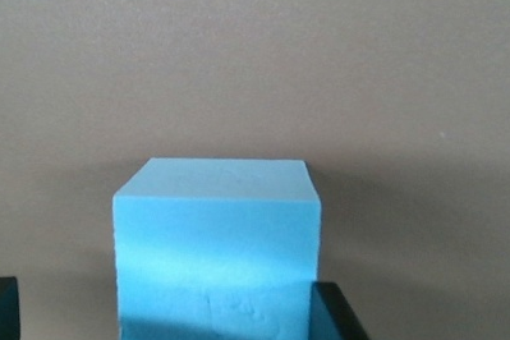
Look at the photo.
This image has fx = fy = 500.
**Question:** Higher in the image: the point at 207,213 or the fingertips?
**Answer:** the point at 207,213

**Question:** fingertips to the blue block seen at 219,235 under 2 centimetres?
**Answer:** no

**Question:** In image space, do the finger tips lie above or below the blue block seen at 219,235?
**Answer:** below

